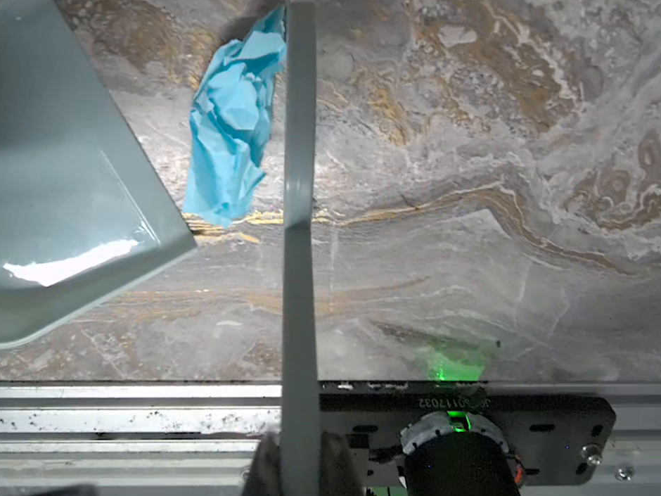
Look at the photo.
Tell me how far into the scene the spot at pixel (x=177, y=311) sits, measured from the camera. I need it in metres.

Close to 0.265 m.

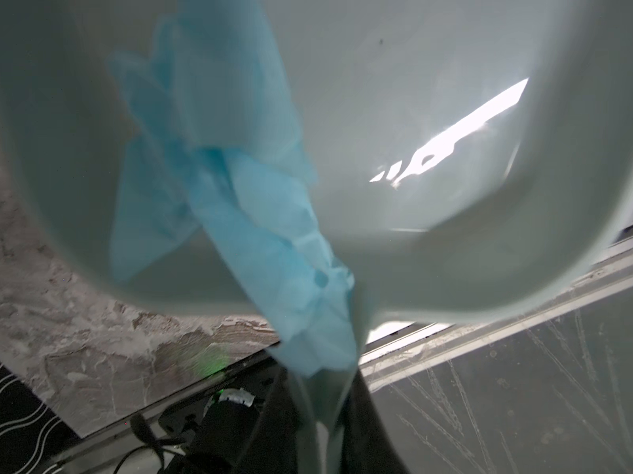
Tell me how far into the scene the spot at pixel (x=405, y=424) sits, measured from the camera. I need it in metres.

Close to 0.290 m.

